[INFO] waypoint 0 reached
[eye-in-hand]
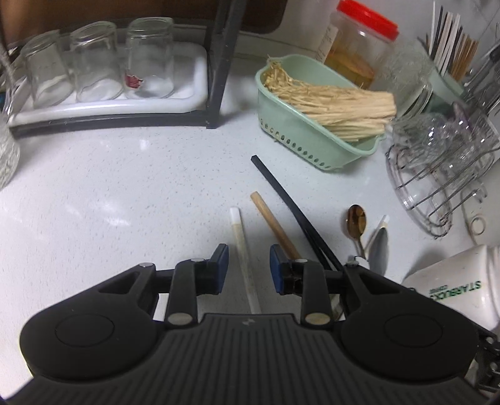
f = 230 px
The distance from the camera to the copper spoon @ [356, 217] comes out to 20.4 cm.
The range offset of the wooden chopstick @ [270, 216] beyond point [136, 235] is 3.3 cm.
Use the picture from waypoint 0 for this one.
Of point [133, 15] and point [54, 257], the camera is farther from point [133, 15].
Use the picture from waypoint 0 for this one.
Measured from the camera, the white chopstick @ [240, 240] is 18.3 cm away.
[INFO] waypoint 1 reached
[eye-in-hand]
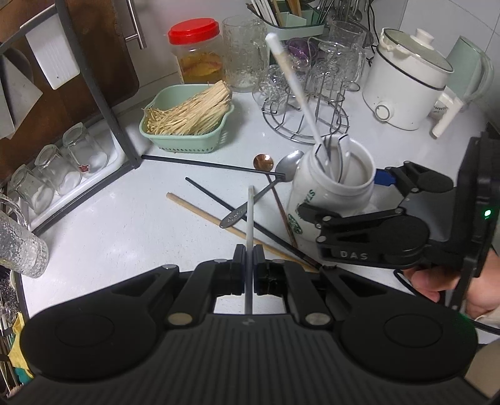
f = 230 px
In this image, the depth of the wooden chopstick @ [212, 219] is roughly 31.7 cm.
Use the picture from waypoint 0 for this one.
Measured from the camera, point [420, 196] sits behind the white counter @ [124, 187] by 10.8 cm.
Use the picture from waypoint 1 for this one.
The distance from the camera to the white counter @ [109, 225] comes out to 31.3 cm.
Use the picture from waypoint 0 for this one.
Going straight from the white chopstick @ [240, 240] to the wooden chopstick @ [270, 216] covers 3.5 cm.
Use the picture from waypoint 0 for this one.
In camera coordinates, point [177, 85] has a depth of 24.4 cm.
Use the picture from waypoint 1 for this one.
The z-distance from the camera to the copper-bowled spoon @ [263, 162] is 36.5 cm.
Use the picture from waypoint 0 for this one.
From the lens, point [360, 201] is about 24.6 cm away.
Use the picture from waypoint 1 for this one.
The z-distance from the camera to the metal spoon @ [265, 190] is 34.4 cm.
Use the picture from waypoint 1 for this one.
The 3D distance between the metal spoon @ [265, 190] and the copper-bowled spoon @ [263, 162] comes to 4.9 cm.
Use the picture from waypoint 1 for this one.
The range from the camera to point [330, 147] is 21.9 cm.
